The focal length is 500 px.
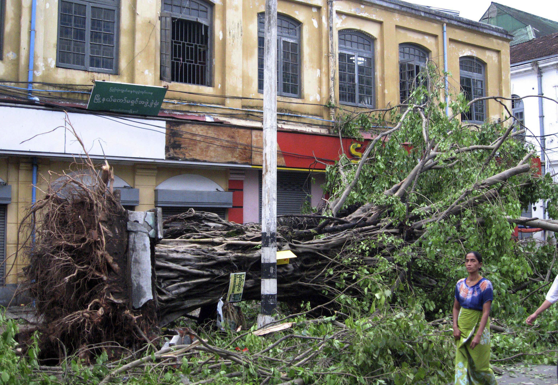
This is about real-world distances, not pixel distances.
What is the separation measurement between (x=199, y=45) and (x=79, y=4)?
9.57 feet

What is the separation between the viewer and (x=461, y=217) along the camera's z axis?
822cm

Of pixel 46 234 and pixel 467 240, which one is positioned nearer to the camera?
pixel 46 234

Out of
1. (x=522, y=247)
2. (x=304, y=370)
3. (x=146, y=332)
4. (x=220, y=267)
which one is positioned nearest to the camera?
(x=304, y=370)

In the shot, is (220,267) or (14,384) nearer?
(14,384)

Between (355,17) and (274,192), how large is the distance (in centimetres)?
957

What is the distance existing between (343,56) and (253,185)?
4.90m

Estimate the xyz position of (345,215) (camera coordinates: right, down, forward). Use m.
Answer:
(1.30, 0.44, 9.76)

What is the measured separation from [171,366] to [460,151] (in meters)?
6.31

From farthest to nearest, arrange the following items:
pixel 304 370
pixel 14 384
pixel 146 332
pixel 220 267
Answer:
1. pixel 220 267
2. pixel 146 332
3. pixel 304 370
4. pixel 14 384

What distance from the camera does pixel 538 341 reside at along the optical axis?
22.7 ft

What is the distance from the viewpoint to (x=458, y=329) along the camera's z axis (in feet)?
15.8

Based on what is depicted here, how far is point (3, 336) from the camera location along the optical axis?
180 inches

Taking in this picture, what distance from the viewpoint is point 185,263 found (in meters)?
6.81

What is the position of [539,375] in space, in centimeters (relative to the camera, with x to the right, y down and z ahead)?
(302, 212, 582)

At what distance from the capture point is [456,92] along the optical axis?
11875 mm

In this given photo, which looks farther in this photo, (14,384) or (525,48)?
(525,48)

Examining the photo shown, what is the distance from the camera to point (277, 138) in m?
12.8

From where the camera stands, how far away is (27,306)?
590 cm

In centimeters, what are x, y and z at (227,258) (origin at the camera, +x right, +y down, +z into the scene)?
(-73, 94, 711)

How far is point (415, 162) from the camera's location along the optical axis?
10328mm

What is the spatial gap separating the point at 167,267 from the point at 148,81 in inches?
260

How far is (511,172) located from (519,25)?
2427cm
